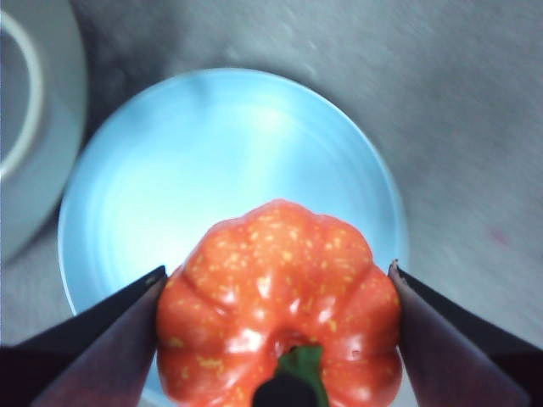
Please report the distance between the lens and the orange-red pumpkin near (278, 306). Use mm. 96
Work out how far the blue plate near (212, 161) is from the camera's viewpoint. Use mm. 253
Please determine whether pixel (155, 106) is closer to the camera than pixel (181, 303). nope
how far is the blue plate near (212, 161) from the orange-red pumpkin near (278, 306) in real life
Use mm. 171
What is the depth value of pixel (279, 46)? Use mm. 255
